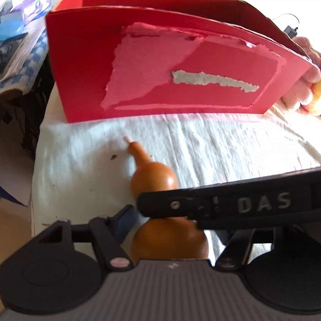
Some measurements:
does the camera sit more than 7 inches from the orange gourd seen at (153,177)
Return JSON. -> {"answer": false}
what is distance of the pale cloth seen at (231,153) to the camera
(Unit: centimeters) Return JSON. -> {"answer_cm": 21.2}
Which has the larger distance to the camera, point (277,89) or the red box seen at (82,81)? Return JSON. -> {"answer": "point (277,89)"}
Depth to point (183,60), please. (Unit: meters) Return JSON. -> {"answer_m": 0.142}
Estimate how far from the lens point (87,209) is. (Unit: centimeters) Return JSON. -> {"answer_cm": 15.3}
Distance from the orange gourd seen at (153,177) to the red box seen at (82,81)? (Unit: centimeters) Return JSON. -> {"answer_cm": 10.2}
